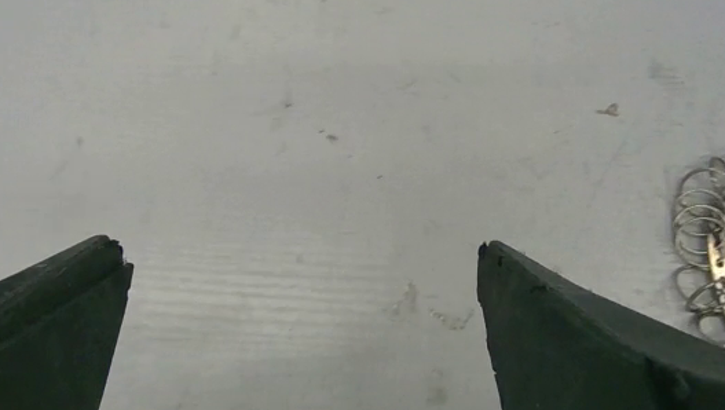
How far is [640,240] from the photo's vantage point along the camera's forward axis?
0.290 m

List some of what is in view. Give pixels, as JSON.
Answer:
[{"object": "keyring", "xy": [706, 244]}]

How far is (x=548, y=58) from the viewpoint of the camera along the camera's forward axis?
12.08 inches

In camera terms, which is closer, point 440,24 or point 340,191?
point 340,191

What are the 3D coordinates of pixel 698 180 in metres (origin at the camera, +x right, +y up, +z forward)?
(0.164, 0.012, 0.302)

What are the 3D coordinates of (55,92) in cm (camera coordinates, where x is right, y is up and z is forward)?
(-14.2, 5.2, 26.3)

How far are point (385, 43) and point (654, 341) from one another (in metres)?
0.233

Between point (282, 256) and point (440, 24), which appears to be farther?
point (440, 24)

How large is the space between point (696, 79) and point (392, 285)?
0.642ft

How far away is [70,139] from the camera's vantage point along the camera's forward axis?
0.851 feet

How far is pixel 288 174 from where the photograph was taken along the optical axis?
271mm

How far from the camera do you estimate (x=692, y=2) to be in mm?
329

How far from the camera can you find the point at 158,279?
25.1cm

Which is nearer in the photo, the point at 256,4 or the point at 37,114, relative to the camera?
the point at 37,114

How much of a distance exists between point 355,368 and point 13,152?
17.9 cm

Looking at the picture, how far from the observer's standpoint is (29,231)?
0.811 feet

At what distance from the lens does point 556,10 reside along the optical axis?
1.033 feet

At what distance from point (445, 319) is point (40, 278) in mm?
189
